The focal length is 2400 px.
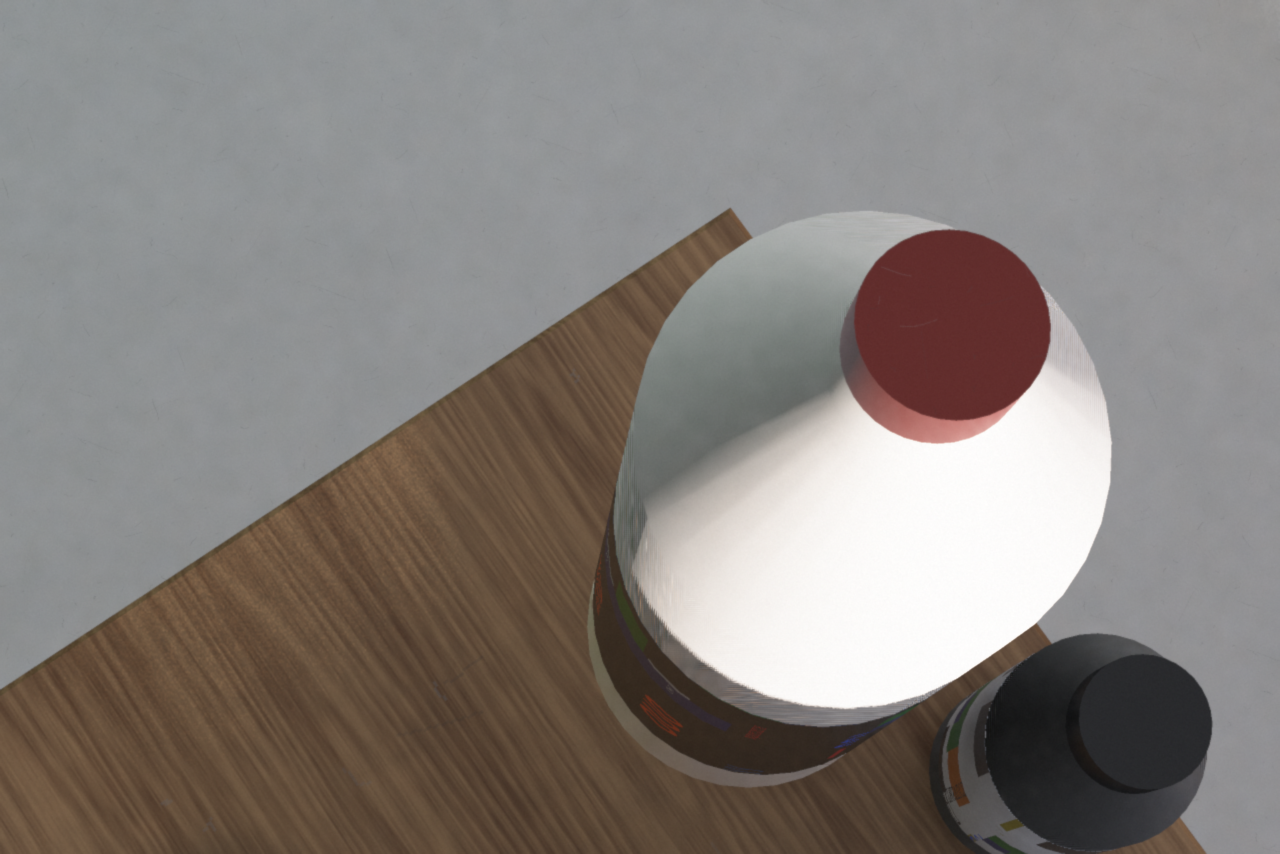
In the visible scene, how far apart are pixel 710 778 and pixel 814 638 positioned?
0.757 ft

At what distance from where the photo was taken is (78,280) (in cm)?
152.0

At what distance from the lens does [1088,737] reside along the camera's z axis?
530 mm

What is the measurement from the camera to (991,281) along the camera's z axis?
364 millimetres

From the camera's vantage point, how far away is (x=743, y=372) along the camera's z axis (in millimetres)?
407

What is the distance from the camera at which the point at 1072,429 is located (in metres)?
0.416

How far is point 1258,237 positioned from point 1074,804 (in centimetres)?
108.4

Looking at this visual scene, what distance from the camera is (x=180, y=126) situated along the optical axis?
1.548 m

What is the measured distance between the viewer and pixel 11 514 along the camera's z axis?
4.868 feet

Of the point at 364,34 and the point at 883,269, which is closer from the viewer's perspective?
the point at 883,269

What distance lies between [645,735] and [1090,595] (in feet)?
3.035

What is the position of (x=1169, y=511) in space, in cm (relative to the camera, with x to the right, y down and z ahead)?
(33.7, 5.4, 152.7)

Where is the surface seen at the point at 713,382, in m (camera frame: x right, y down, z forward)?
(0.013, -0.008, 0.415)

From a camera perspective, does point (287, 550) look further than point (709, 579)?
Yes

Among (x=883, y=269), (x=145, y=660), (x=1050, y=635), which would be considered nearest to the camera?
(x=883, y=269)

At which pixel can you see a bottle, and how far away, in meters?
[840, 492], 0.393 meters

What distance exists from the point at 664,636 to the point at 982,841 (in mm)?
178

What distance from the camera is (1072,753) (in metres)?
0.542
